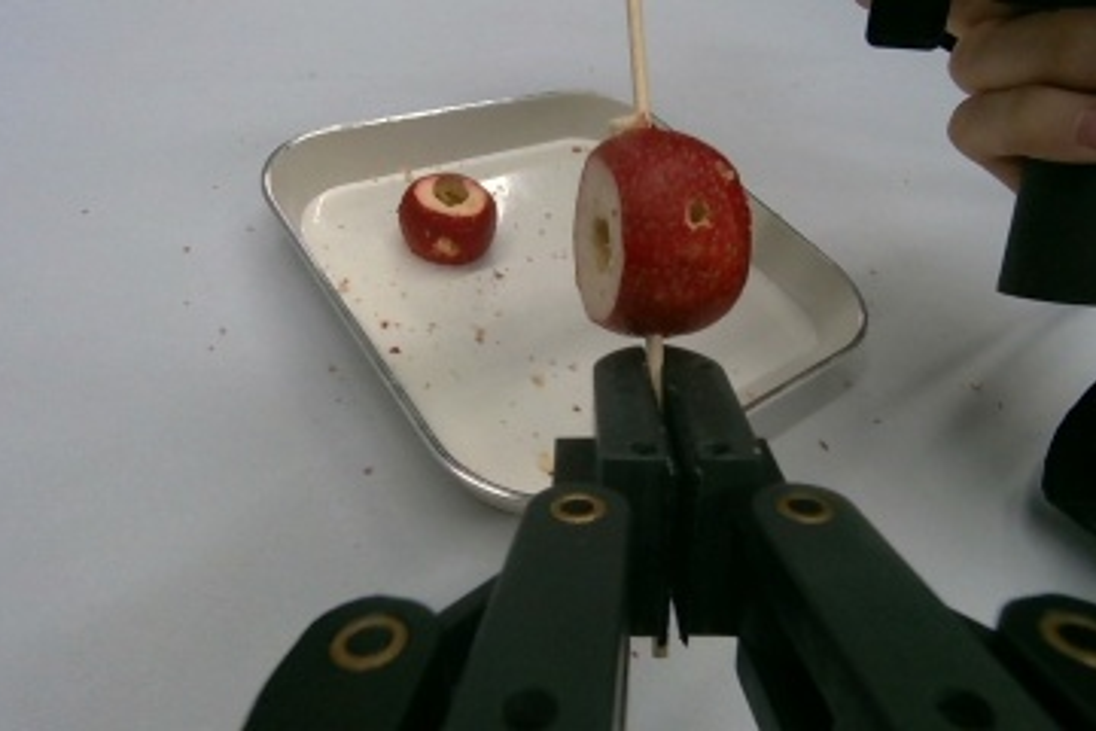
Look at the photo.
In image coordinates, must the fruit @ (449, 214) move up or down to reach the metal tray @ (479, 339)?
A. up
B. down
B
The gripper's maximum opening is 10 millimetres. Is the fruit @ (449, 214) too wide to go between the fingers?
A. Yes
B. No
A
